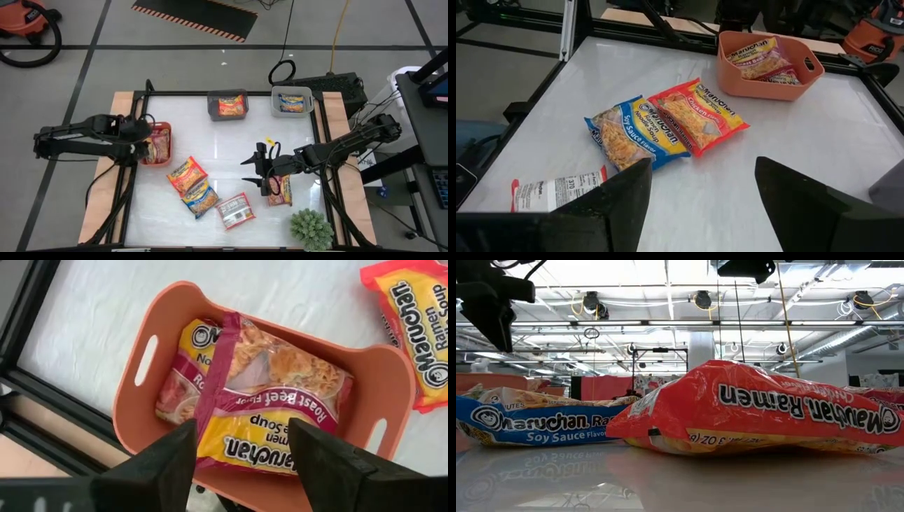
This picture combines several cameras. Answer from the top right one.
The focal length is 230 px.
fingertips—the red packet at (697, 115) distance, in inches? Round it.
around 11 in

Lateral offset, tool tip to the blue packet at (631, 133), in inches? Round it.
left by 3 in

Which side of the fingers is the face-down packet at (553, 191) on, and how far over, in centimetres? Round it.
left by 16 cm

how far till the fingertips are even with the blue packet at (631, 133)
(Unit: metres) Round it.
around 0.22 m

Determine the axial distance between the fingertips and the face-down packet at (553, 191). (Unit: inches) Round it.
around 5 in

